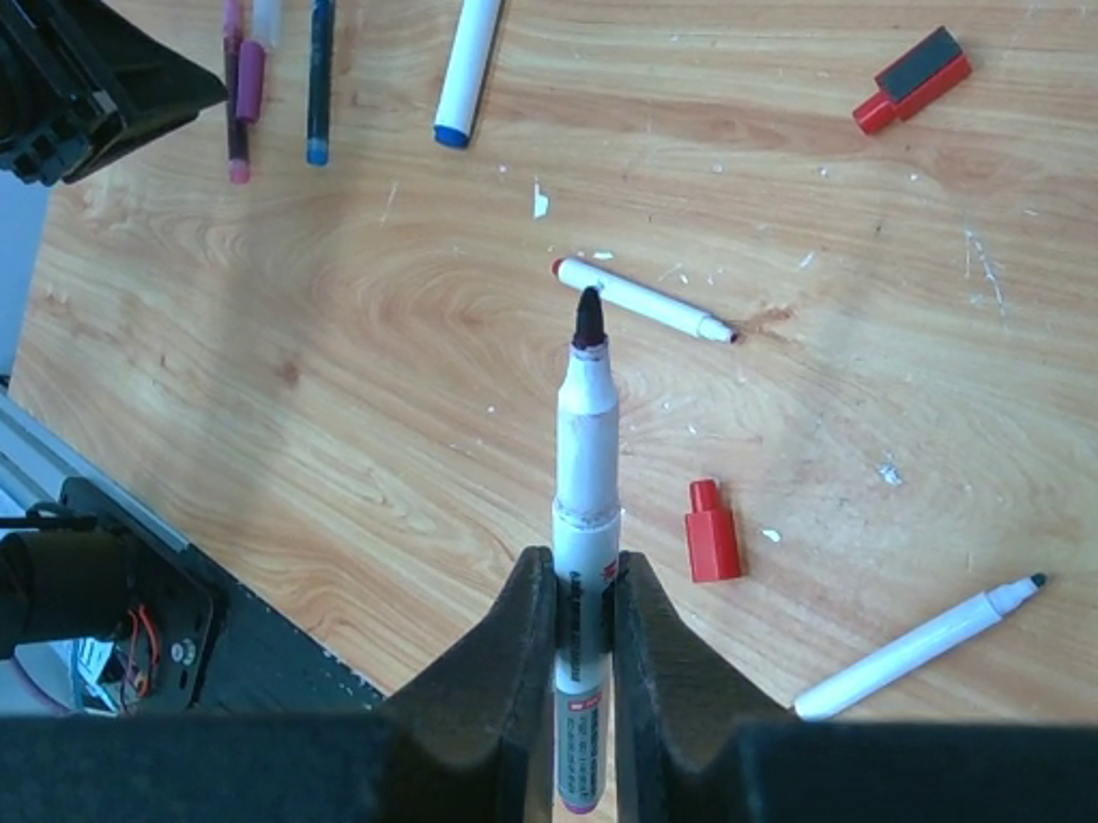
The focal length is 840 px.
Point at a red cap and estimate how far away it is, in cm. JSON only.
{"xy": [714, 555], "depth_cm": 27.3}
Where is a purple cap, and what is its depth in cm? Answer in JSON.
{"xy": [250, 54], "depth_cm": 45.9}
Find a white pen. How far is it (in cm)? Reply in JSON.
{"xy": [718, 329], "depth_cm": 28.3}
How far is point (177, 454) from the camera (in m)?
0.492
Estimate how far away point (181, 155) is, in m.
0.509
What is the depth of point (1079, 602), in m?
0.222
